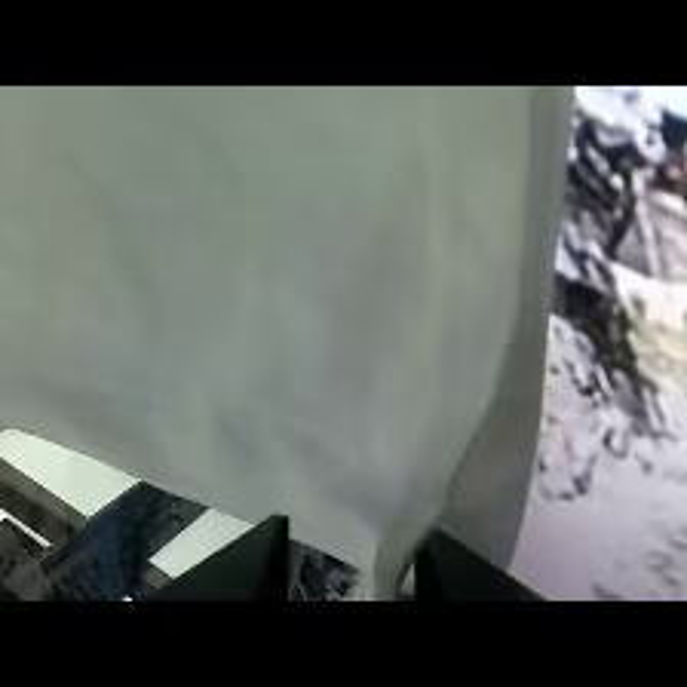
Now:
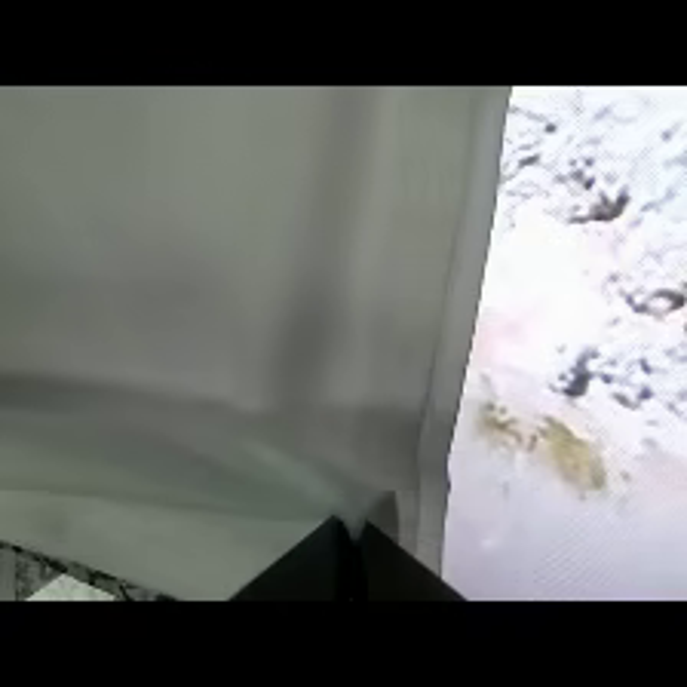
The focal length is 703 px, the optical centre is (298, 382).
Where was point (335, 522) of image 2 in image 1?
on the gripper
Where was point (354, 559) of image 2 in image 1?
on the gripper
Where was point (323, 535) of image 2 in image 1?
on the gripper
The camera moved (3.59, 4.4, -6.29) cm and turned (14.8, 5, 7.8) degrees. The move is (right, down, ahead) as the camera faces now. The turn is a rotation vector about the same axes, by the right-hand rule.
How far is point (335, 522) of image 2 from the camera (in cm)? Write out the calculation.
Match in image 1: it moves with the camera, so can't triangulate
Depth by eye ≈ 18.6 cm
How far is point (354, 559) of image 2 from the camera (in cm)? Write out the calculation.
Match in image 1: it moves with the camera, so can't triangulate
Depth by eye ≈ 17.1 cm
